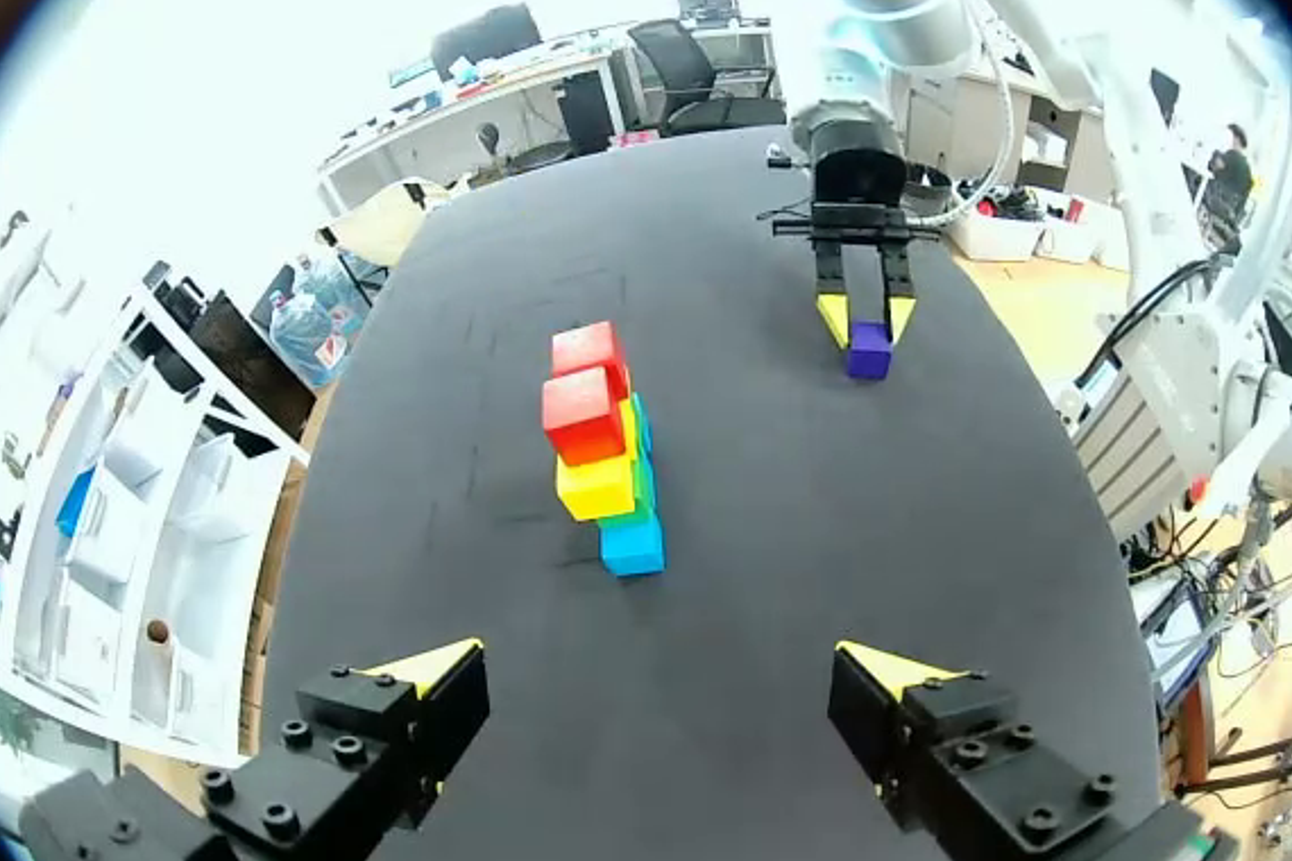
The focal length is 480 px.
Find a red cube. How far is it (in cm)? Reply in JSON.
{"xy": [581, 424], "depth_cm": 20.1}
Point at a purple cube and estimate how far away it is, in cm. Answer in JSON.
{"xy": [869, 352], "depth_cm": 30.6}
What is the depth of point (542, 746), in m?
0.239
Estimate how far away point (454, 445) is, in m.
0.367
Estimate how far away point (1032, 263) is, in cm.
142.0
